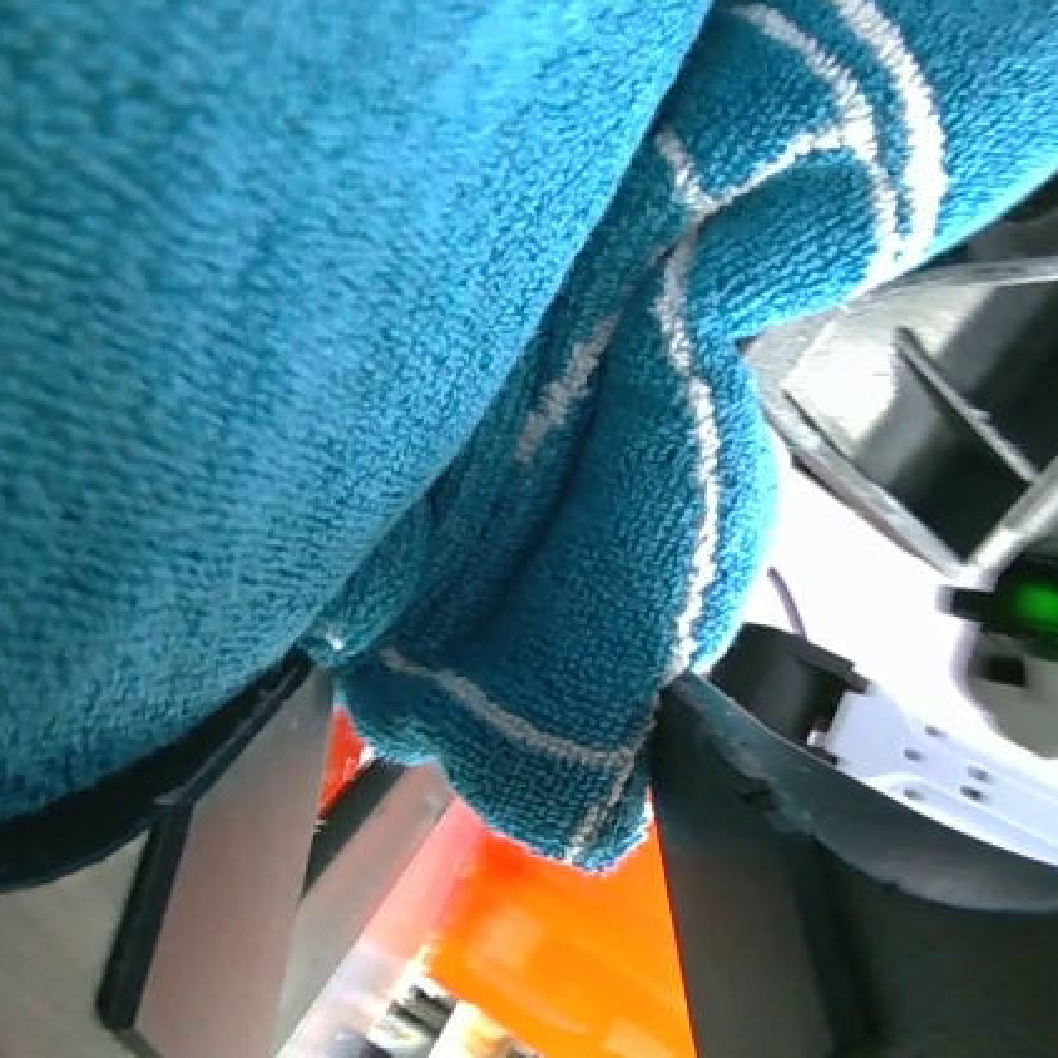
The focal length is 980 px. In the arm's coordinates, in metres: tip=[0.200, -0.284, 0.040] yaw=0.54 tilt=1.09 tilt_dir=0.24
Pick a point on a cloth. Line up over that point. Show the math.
Cloth: at (189, 309)
Where the gripper would land: (429, 646)
Error right in the picture ~ -0.010 m
Error up in the picture ~ 0.086 m
Picture right, in the arm's axes = (cos(yaw), sin(yaw)) = (cos(0.54), sin(0.54)) = (0.858, 0.514)
Picture up, in the arm's axes = (-sin(yaw), cos(yaw)) = (-0.514, 0.858)
Move = error right * picture right + error up * picture up = -0.010 * (0.858, 0.514) + 0.086 * (-0.514, 0.858) = (-0.053, 0.069) m
Goal = tip + move = (0.200, -0.284) + (-0.053, 0.069) = (0.147, -0.215) m
Distance to move = sqrt((-0.053)**2 + 0.069**2) = 0.087 m
Lined up before the move (within 0.02 m)? 0.087 >= 0.02, so no
